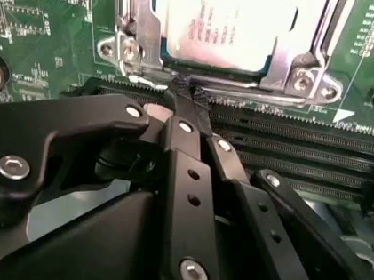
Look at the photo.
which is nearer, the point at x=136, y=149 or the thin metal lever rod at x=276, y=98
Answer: point at x=136, y=149
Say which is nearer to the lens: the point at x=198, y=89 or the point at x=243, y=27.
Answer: point at x=243, y=27
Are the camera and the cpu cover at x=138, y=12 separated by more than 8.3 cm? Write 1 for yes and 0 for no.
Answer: 1
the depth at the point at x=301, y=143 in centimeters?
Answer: 16.1
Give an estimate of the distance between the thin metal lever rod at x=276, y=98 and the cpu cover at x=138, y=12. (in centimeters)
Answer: 6.5
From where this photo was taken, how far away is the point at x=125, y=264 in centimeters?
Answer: 6.7
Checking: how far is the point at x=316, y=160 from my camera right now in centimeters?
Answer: 16.5
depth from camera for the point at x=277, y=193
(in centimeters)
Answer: 11.5
